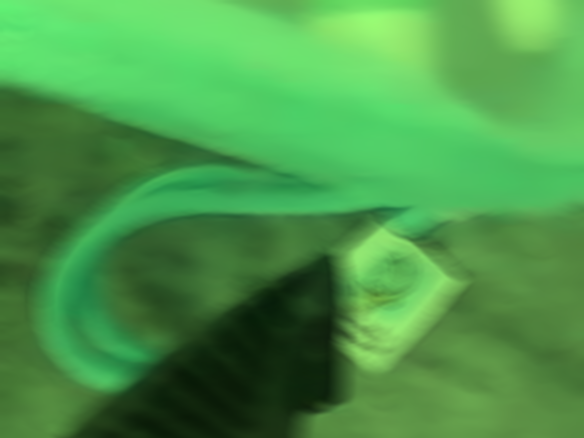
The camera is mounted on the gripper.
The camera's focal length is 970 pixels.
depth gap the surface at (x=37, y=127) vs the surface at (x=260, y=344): 9.7 cm.
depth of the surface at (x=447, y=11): 17.7 cm.
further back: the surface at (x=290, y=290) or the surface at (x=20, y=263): The surface at (x=20, y=263).
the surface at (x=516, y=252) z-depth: 21.0 cm.
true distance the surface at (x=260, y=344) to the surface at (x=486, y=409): 12.4 cm.
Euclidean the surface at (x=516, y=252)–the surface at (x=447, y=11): 6.1 cm.
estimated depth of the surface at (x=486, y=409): 22.5 cm.
